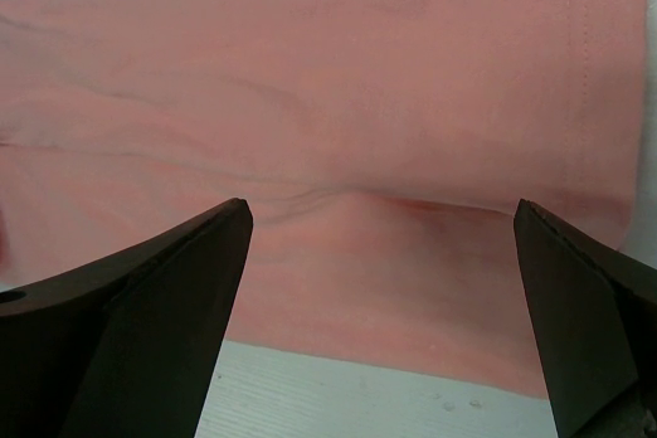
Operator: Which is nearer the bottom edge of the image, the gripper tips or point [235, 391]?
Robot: point [235, 391]
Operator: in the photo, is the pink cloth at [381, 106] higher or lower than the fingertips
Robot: higher
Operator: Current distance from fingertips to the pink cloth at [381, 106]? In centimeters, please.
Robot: 8.6 cm
